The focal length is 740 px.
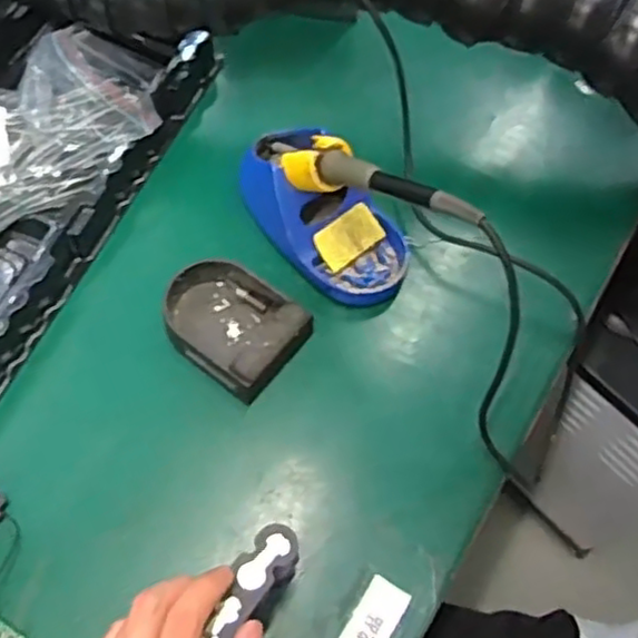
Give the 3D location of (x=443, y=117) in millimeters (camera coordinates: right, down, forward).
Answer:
(115, -187, 721)

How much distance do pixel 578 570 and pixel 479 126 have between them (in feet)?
2.89

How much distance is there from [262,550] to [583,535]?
1.01 metres

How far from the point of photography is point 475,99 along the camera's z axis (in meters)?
0.71

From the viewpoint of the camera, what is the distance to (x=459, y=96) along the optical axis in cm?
71.5

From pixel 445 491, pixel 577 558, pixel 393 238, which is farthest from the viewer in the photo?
pixel 577 558

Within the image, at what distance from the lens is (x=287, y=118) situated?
0.71 m

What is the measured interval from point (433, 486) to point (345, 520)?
70 mm

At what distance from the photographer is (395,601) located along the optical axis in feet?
1.57

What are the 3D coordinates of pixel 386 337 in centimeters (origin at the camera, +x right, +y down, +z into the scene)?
(5.2, 1.5, 58.1)

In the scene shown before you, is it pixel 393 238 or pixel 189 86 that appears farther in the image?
pixel 189 86

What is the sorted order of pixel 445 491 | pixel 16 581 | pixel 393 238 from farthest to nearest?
pixel 393 238 > pixel 445 491 > pixel 16 581

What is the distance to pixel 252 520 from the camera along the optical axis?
502 millimetres

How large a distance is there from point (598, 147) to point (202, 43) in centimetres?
35.8

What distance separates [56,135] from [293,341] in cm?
25.7

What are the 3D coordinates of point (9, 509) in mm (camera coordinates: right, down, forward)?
(-214, 132, 488)

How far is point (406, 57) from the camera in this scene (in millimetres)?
719

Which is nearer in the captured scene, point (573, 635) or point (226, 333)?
point (226, 333)

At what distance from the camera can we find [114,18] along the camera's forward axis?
572 millimetres

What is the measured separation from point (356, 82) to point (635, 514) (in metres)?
0.92

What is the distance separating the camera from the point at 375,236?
59.8 cm

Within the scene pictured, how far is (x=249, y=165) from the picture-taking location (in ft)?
1.91
